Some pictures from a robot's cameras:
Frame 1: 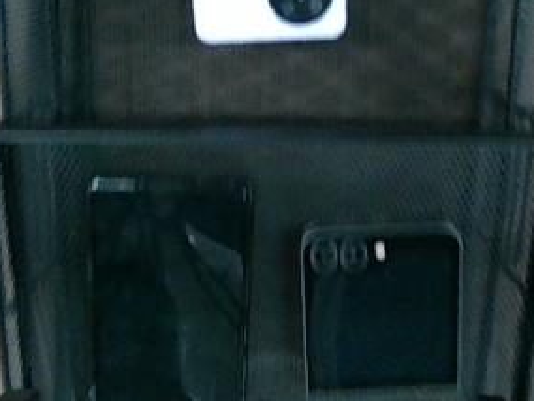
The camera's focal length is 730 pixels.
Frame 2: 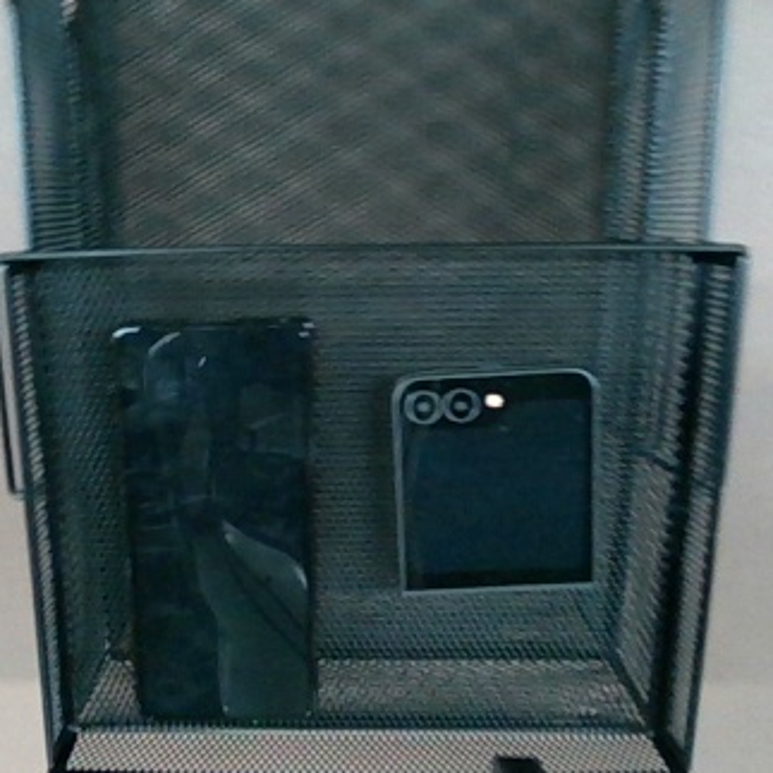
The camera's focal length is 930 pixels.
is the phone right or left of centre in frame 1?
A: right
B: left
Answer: A
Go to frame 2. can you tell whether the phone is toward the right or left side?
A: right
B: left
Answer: B
